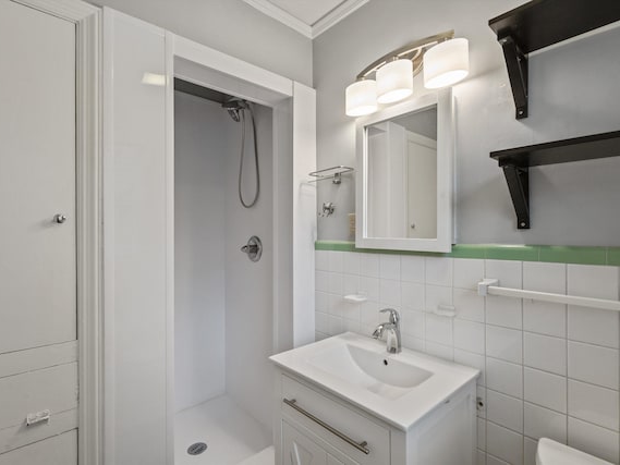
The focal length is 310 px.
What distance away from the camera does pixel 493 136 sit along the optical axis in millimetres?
1088

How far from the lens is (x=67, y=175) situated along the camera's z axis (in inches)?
42.2

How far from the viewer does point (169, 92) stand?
1253mm

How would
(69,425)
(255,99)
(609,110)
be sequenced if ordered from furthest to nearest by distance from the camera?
(255,99) > (69,425) > (609,110)

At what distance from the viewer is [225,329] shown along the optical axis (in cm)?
252

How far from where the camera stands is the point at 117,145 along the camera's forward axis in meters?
1.13

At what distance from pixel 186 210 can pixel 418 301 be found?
176cm

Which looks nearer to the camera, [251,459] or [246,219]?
[251,459]

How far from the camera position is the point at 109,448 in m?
1.12

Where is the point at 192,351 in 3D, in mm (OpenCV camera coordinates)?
(-886, 895, 2350)

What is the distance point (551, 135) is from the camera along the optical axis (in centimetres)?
96

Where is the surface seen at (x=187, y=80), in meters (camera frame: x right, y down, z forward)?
(-0.56, -0.71, 1.44)

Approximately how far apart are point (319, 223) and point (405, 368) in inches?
34.6

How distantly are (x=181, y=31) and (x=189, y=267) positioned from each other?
1.55 meters

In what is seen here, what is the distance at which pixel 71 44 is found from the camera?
42.2 inches

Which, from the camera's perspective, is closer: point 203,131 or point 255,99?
point 255,99

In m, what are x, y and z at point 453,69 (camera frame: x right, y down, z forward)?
(0.51, -0.58, 1.09)

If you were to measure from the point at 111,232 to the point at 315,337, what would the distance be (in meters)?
1.17

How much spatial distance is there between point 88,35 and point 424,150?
129 cm

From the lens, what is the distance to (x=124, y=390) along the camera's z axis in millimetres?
1157

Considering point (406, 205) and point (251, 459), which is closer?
point (406, 205)

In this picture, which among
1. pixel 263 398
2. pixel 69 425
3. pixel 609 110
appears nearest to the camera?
pixel 609 110

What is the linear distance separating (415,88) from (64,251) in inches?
58.4
